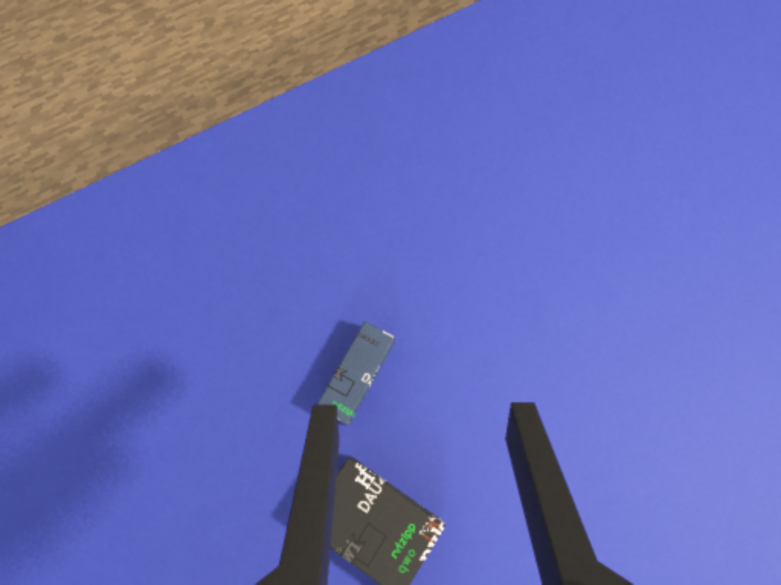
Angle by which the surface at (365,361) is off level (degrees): 0 degrees
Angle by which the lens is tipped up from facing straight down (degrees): 16 degrees
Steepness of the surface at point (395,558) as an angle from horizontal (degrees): 0 degrees
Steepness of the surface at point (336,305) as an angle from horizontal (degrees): 0 degrees
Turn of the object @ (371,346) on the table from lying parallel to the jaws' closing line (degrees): 61 degrees
